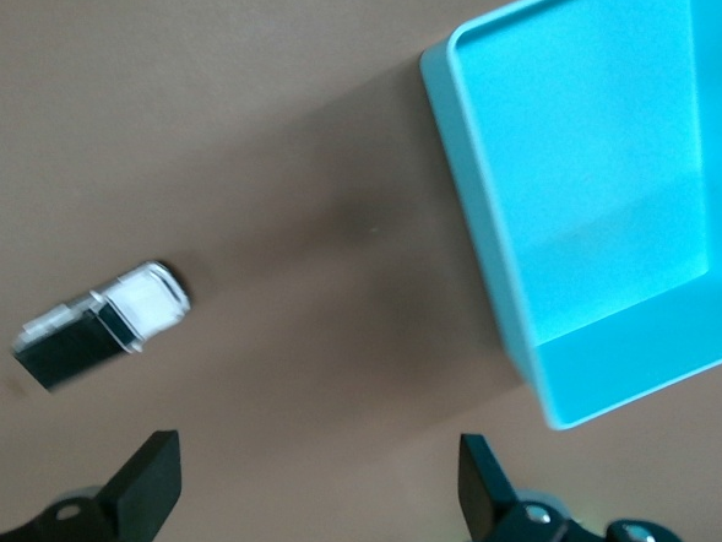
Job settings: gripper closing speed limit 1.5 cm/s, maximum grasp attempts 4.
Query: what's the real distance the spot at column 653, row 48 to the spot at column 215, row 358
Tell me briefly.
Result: Somewhere around 0.459 meters.
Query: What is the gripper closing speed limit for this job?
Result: The gripper closing speed limit is 1.5 cm/s.
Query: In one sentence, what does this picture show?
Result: It shows a gripper's view of a small toy vehicle and an empty blue bin on a brownish surface.
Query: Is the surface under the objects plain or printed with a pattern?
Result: Plain, with no printed pattern
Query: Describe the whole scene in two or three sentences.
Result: A small white and black toy vehicle sits on a plain brownish surface at the left, and an empty bright blue bin is at the upper right. Two dark gripper fingers reach in from the bottom edge, and soft shadows fall across the middle of the surface.
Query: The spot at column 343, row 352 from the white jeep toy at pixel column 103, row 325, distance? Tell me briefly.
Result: About 0.205 meters.
